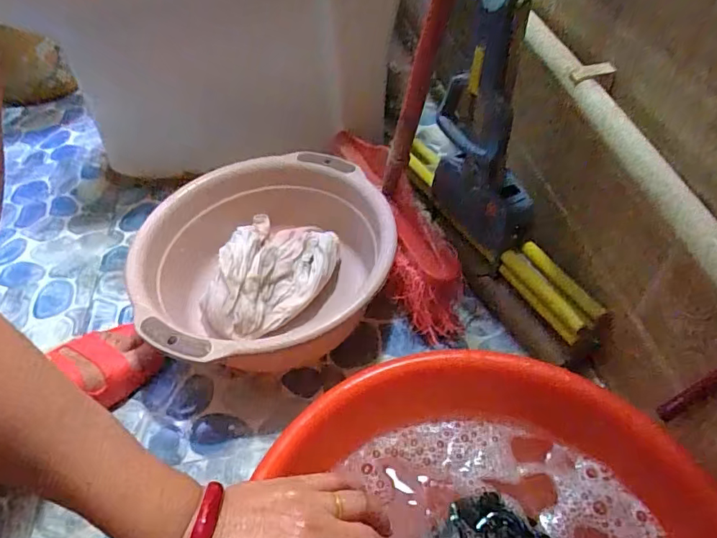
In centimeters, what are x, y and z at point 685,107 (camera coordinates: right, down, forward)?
(23.8, -11.8, 35.7)

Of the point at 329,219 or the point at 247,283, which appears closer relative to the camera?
the point at 247,283

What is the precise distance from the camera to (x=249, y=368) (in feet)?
1.89

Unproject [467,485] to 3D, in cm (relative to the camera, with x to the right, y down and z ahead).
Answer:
(9.3, 18.5, 42.0)

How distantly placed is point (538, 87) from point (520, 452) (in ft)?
1.30

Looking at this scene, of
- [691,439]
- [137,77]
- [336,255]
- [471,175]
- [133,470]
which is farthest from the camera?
[137,77]

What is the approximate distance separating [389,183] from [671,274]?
32.7cm

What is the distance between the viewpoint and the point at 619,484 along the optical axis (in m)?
0.41

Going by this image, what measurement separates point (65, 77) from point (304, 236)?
29.70 inches

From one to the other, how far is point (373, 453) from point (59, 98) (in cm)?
100.0

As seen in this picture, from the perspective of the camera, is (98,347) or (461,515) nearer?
(461,515)

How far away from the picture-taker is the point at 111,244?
2.455 feet

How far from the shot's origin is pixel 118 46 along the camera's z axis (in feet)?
2.50

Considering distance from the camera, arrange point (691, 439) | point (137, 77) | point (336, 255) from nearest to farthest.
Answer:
1. point (691, 439)
2. point (336, 255)
3. point (137, 77)

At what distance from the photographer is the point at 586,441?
435mm

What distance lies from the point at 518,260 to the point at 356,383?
0.793ft

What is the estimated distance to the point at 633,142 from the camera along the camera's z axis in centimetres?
38.3

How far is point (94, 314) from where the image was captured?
66.3 cm

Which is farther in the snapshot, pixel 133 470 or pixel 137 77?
pixel 137 77

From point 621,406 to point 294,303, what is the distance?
0.36 metres

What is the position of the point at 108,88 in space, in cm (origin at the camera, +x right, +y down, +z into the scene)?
(-42.5, -30.6, 83.4)

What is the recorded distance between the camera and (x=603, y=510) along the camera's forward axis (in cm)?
39.9

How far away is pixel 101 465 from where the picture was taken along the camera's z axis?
295 mm
